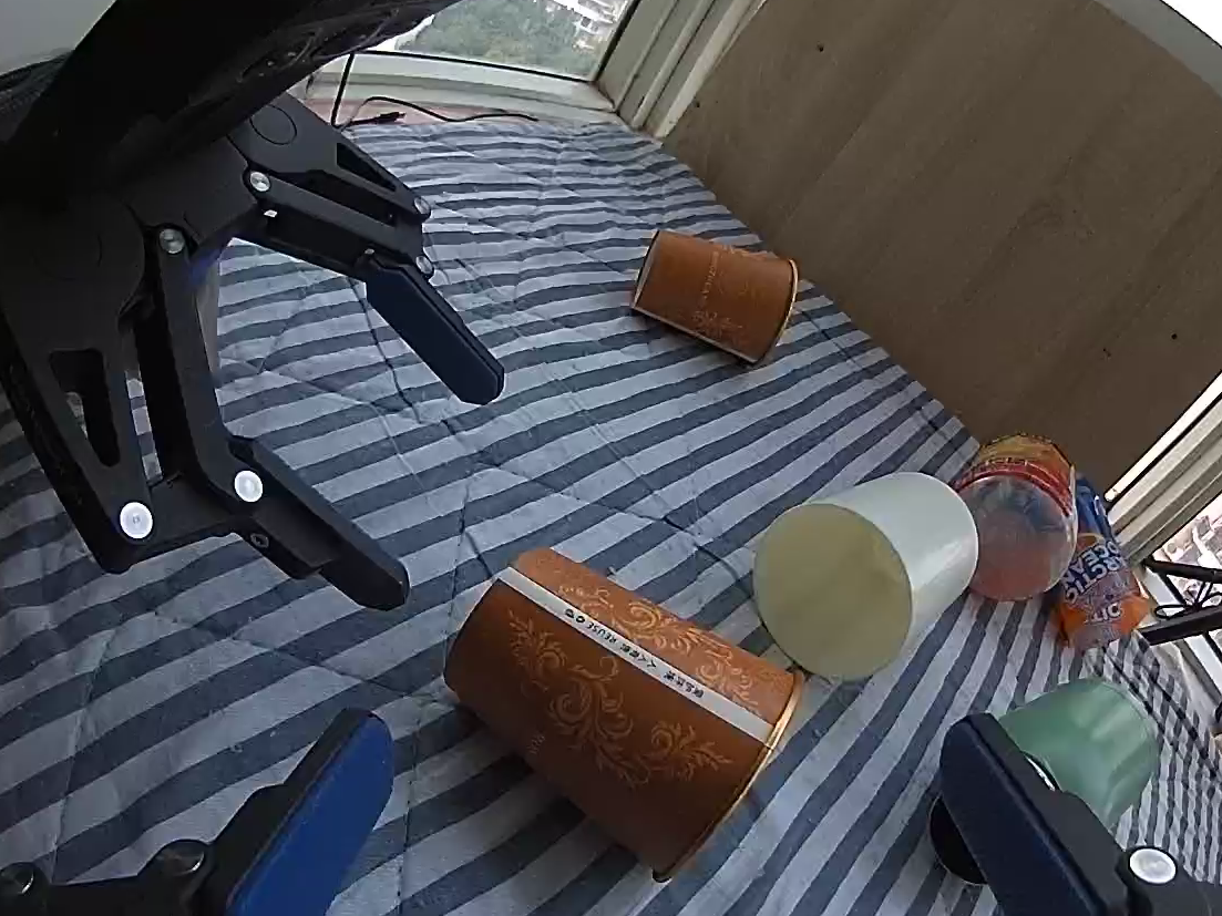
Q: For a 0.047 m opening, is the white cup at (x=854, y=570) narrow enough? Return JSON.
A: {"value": false}
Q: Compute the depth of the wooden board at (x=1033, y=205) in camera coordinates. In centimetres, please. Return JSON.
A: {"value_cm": 45.1}
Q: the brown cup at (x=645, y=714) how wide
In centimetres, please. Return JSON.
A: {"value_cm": 5.5}
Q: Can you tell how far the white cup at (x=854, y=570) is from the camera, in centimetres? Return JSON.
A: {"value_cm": 24.7}
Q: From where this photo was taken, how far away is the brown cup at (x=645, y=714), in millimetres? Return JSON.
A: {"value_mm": 159}
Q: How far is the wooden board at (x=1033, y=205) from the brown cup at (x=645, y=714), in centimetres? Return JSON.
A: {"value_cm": 51.7}
